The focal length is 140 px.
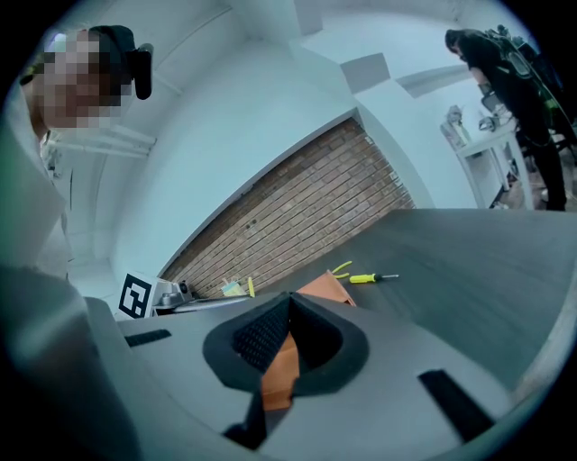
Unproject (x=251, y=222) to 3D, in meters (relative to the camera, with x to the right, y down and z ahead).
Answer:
(-0.302, -0.040, 1.037)

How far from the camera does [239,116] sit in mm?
840

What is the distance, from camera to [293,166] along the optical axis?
0.93 m

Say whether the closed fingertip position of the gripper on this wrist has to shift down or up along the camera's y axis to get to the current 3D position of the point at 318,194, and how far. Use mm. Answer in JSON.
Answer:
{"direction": "up", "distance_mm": 288}

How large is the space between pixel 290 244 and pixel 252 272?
0.41 m

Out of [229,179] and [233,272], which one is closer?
[229,179]

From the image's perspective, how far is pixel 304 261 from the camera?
97.3 cm

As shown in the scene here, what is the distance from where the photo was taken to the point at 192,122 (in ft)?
3.06

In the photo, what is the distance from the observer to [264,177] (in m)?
0.98

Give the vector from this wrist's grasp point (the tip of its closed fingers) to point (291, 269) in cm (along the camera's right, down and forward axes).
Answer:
(2.0, 26.2, 89.3)

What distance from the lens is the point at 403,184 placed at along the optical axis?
0.77 metres

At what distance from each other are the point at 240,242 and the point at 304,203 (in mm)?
602

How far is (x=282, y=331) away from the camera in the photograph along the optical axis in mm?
86

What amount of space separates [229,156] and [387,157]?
1129 millimetres

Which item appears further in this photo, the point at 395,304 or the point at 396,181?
the point at 396,181

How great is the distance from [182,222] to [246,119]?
102.4 cm

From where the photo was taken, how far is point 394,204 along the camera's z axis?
803mm

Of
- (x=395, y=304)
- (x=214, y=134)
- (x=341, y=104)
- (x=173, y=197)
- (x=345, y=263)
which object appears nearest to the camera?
(x=395, y=304)

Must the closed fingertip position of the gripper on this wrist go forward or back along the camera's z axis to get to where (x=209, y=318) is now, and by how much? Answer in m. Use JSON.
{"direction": "back", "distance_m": 0.051}

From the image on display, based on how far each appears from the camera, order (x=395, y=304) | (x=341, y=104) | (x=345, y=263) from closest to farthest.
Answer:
(x=395, y=304), (x=345, y=263), (x=341, y=104)

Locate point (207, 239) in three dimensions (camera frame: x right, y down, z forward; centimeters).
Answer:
(-75.9, 10.3, 114.8)

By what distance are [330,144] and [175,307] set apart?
1103 millimetres

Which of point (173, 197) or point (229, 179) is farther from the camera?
point (173, 197)

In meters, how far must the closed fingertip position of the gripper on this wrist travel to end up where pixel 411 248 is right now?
0.39

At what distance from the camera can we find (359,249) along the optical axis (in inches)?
20.86

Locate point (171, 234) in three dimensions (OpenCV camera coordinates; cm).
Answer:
(-116.5, 6.5, 109.6)

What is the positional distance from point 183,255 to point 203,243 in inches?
14.93
